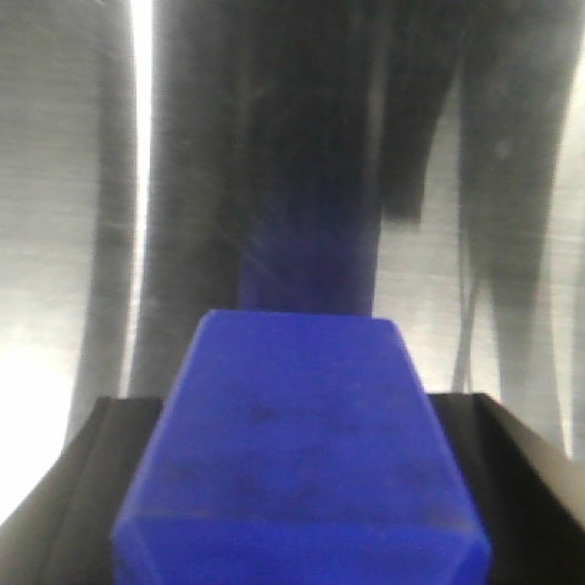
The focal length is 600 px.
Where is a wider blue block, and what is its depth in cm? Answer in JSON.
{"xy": [296, 466], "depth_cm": 7.5}
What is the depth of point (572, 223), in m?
0.149
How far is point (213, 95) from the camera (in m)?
0.147
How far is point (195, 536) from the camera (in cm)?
6.5
